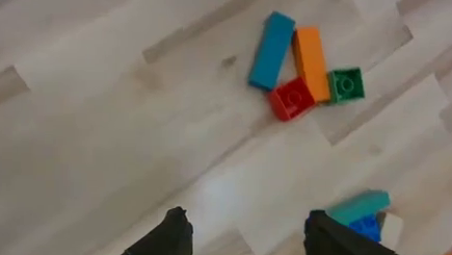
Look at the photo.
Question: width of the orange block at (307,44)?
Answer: 2.9 cm.

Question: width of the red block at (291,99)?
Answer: 3.8 cm.

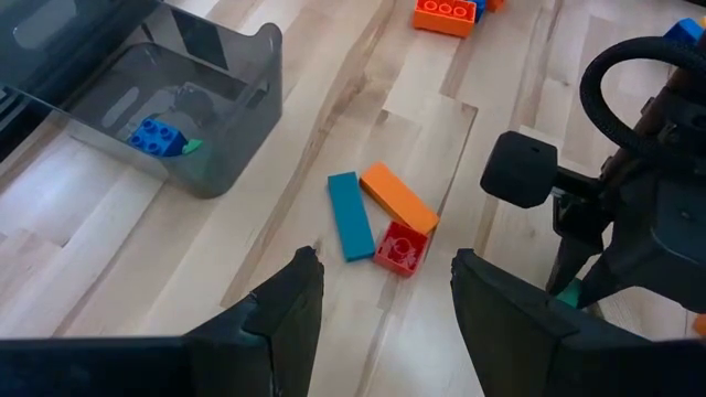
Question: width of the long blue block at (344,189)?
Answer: 2.5 cm.

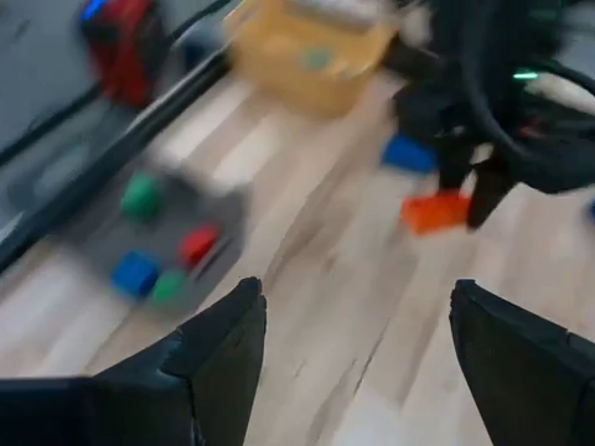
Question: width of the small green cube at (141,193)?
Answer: 3.7 cm.

